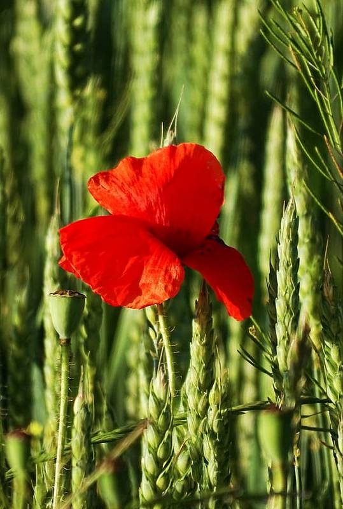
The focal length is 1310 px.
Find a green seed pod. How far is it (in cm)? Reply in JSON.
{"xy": [275, 434], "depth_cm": 36.2}
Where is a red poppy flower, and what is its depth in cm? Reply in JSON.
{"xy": [157, 233], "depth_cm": 45.9}
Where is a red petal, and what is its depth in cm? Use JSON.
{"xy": [166, 193], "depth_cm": 45.0}
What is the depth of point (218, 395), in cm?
42.6
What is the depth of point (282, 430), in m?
0.363
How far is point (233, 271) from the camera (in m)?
0.455
